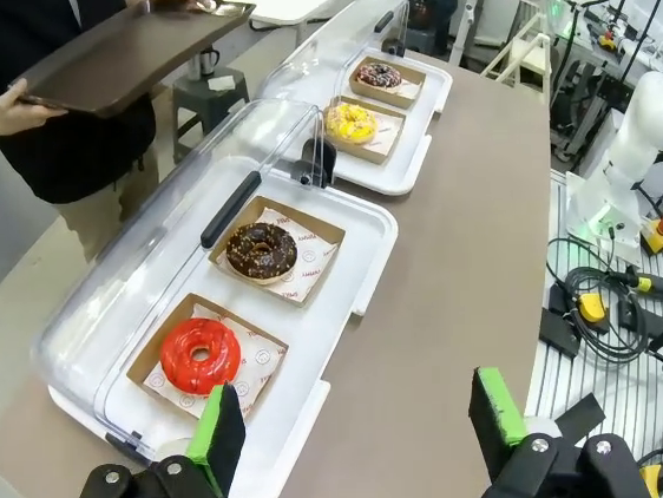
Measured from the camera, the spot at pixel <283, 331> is 50.8 cm away.
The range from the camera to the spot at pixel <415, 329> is 54.3 cm.
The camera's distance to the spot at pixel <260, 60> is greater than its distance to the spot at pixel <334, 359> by 206.6 cm.
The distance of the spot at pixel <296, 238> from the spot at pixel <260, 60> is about 236.1 cm.
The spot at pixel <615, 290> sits 80.0 cm from the camera.
